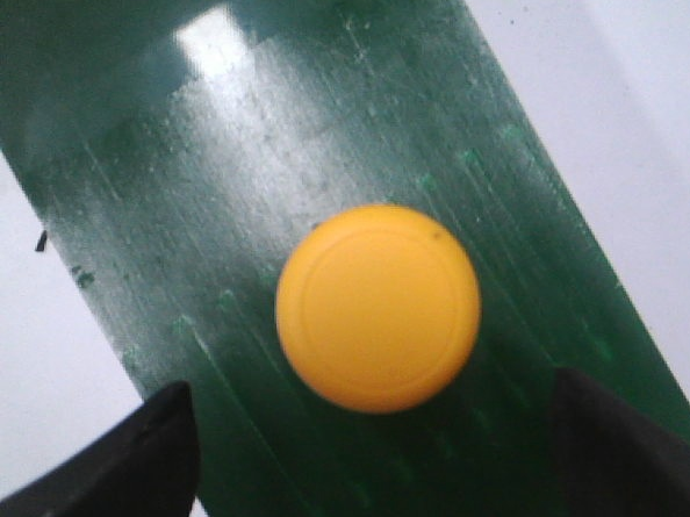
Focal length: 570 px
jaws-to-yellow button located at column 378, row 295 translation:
0.1cm to the left, 2.7cm up and 0.3cm forward
